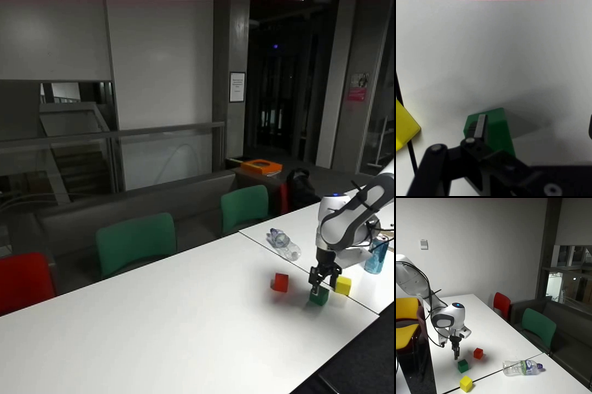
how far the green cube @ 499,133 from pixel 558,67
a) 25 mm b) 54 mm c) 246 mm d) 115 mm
d)

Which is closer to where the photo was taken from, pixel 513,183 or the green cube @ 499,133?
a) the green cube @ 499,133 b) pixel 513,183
b)

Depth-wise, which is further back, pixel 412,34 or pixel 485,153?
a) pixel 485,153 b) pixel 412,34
b)

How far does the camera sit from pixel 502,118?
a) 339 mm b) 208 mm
b)

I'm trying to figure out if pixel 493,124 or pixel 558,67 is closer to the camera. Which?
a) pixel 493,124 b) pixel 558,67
a)

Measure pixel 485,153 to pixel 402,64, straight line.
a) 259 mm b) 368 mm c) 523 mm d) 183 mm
d)

